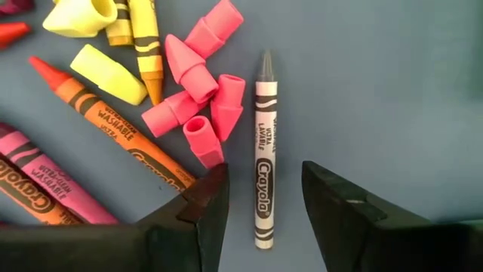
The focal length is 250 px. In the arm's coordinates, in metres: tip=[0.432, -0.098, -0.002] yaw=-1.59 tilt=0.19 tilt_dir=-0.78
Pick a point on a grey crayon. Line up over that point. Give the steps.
Grey crayon: pixel (263, 163)
Where the gripper would land: (263, 176)
Offset right in the image ≈ -0.001 m
Offset up in the image ≈ 0.009 m
Image right, in the arm's axes = (cos(yaw), sin(yaw)) = (cos(-1.59), sin(-1.59)) = (-0.019, -1.000)
Image up, in the arm's axes = (-sin(yaw), cos(yaw)) = (1.000, -0.019)
Move = offset right × image right + offset up × image up = -0.001 × (-0.019, -1.000) + 0.009 × (1.000, -0.019) = (0.009, 0.001) m
New position = tip + move = (0.432, -0.098) + (0.009, 0.001) = (0.441, -0.097) m
Length of the move = √(0.009² + 0.001²) = 0.009 m
Lined up already (within 0.02 m)? 0.009 < 0.02, so yes
